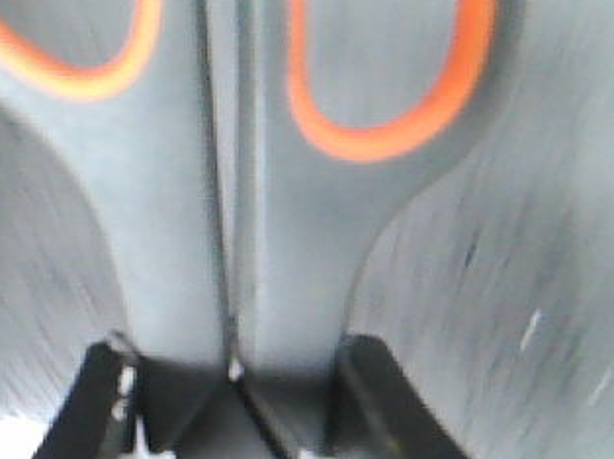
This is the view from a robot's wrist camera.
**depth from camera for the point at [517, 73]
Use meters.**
It's roughly 0.298m from the lens.

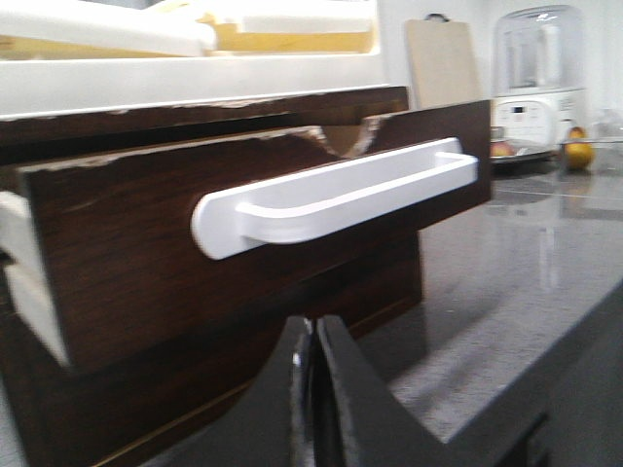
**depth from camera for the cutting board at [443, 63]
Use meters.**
It's roughly 1.323m from the lens.

